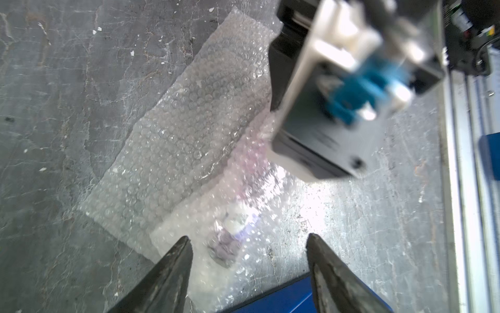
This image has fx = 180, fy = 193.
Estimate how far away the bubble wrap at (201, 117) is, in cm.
21.3
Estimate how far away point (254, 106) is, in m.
0.23
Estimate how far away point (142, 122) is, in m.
0.20
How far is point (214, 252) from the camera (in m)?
0.18
